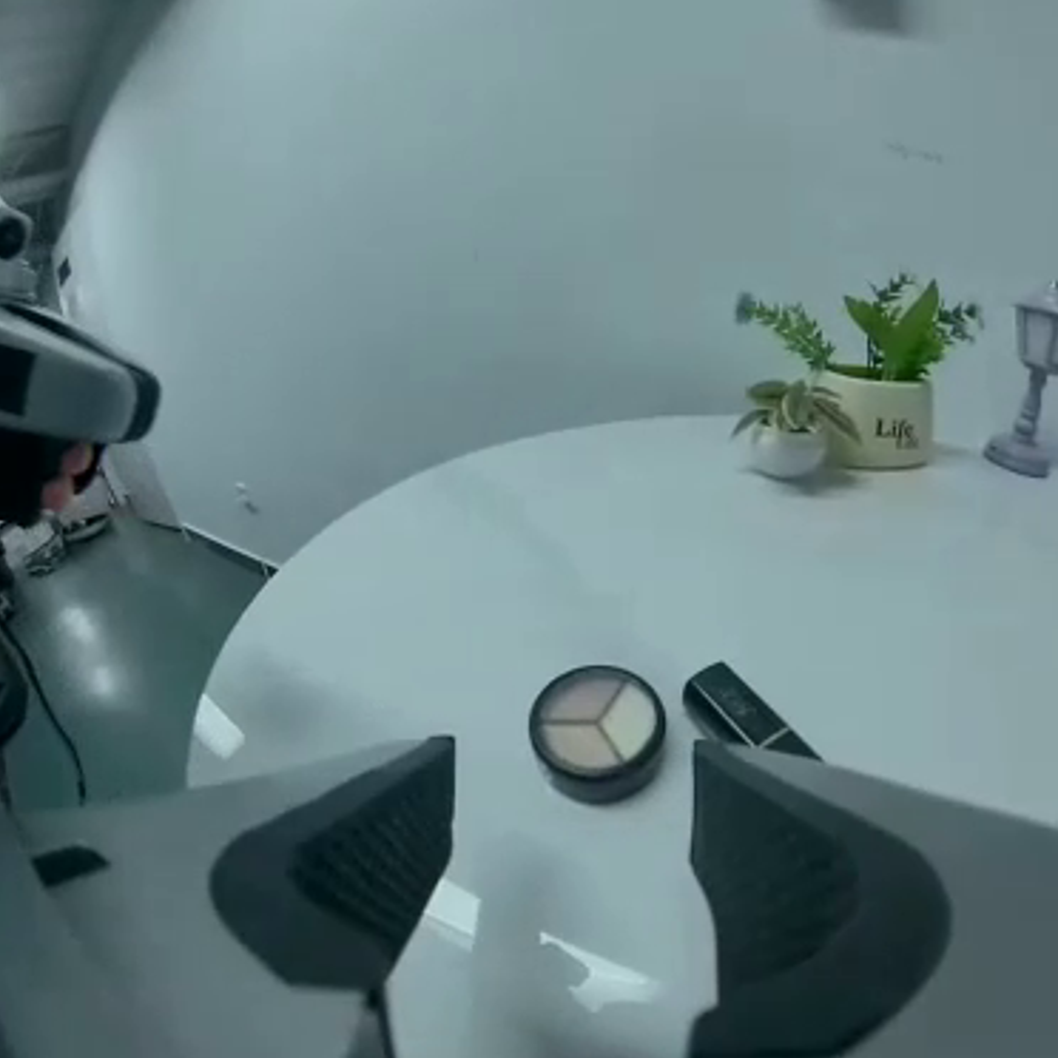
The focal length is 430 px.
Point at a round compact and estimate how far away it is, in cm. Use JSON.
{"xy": [598, 732], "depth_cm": 14.4}
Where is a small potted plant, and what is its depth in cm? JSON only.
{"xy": [883, 393], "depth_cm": 31.3}
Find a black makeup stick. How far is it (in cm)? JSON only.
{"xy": [746, 720], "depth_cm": 13.5}
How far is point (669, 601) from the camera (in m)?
0.226
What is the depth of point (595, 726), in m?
0.146
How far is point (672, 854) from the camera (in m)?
0.118
